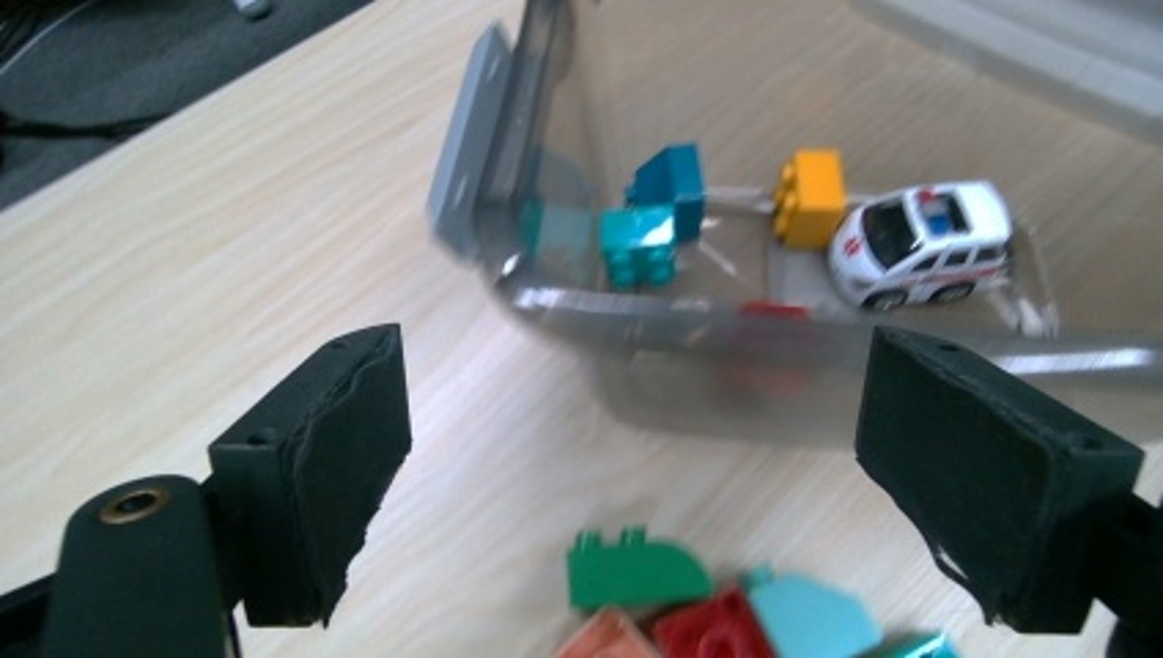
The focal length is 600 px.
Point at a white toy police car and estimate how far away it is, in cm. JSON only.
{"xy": [920, 245], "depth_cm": 23.2}
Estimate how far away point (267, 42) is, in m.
1.381
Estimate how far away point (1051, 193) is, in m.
0.286
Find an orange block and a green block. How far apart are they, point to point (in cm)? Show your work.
Orange block: at (807, 196), depth ~ 25.4 cm
Green block: at (634, 571), depth ~ 19.8 cm
Offset across the image ~ 15.9 cm
Depth offset = 25.4 - 19.8 = 5.6 cm
Total distance = sqrt(offset across the image**2 + depth offset**2) = sqrt(15.9**2 + 5.6**2) = 16.9 cm
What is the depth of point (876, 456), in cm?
9.4
